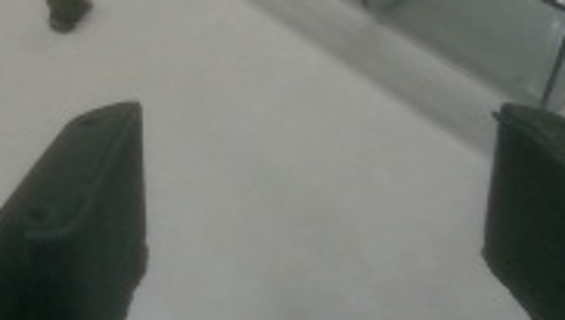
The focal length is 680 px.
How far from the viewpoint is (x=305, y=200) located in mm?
182

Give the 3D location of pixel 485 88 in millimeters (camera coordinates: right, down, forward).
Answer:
(59, -21, 198)

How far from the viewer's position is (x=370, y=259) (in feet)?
0.563

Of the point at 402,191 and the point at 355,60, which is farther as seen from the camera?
the point at 355,60

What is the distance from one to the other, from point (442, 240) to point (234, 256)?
0.053 meters

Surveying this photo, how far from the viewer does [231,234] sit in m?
0.178

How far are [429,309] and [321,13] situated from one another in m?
0.104

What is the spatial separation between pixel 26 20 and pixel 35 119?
0.047m

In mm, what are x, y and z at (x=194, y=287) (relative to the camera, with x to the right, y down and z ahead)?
(-22, 31, 170)

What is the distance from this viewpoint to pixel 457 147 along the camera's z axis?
18.9cm

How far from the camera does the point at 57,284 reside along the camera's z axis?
0.065m

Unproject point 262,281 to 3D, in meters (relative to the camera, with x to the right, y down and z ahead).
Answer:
(-0.005, 0.030, 0.170)

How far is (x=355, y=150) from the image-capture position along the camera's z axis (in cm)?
19.0

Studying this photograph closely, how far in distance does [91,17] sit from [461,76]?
12.5cm

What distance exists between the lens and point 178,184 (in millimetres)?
187

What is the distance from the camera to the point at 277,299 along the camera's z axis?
16.7cm

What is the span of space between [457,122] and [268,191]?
5.8 cm

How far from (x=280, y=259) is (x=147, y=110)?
0.211 ft

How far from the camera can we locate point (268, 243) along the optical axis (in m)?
0.175
